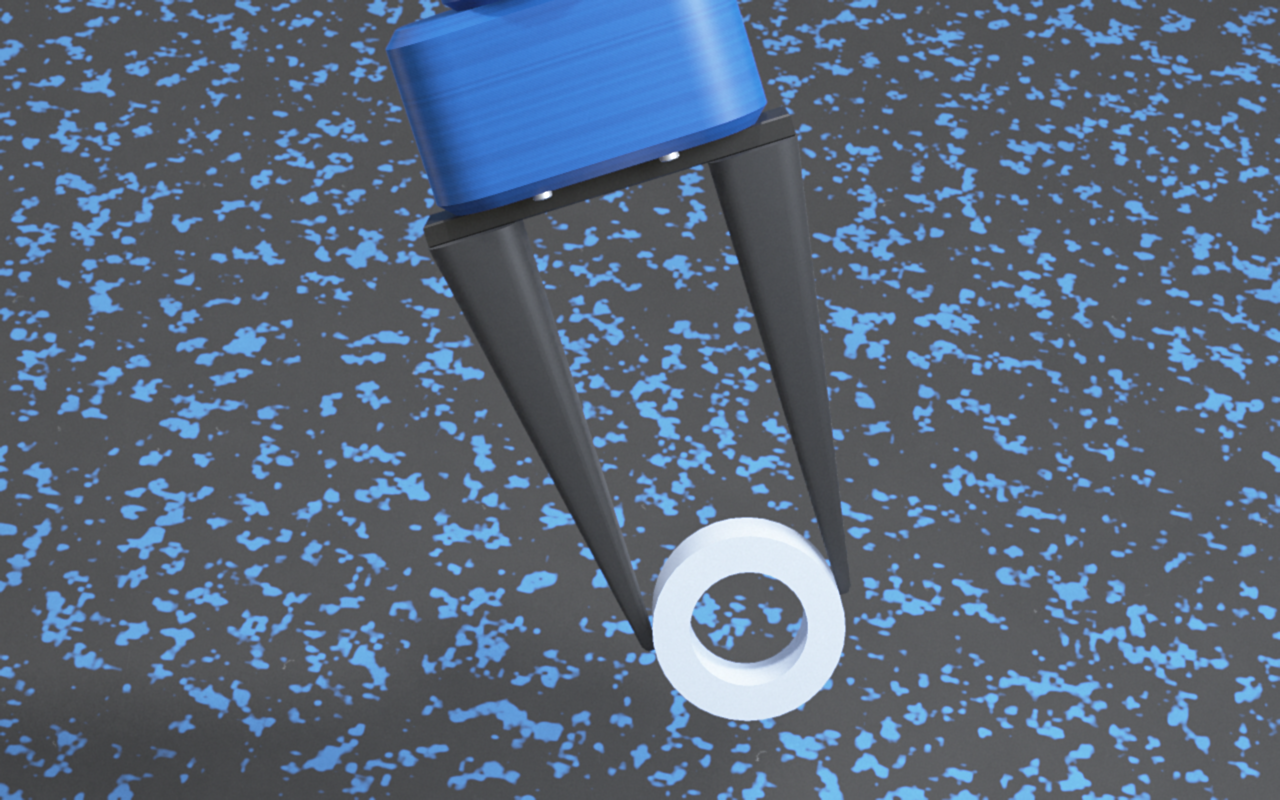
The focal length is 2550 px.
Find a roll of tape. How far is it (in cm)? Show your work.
Location: (761, 679)
Endpoints: (748, 518), (748, 719)
Size in the image = 719 − 518 = 201 px
Physical size ≈ 5.5 cm
Depth = focal length × physical size ÷ size in the image = 2550 × 5.5 ÷ 201 = 69.8 cm
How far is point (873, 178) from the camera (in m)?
1.276
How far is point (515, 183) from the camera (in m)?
0.648
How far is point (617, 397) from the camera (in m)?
1.134
